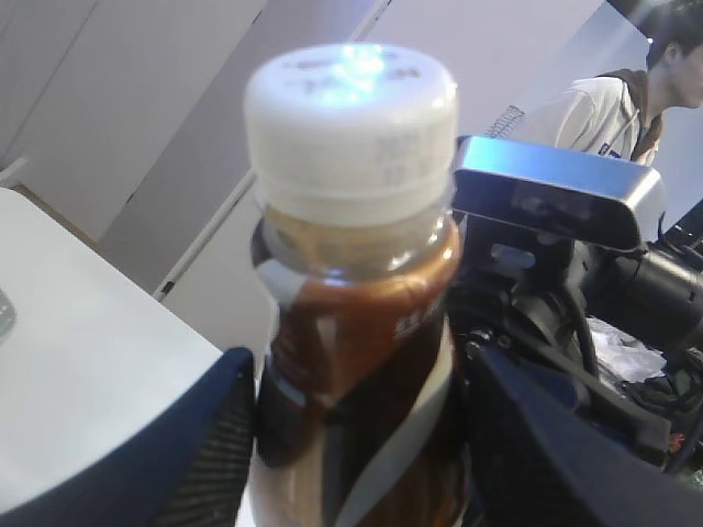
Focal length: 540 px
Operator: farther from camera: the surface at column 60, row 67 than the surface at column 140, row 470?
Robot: Yes
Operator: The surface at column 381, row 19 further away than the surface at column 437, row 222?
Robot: Yes
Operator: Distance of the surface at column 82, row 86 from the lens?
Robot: 1.65 m
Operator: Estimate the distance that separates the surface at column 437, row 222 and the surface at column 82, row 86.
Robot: 1.83 m
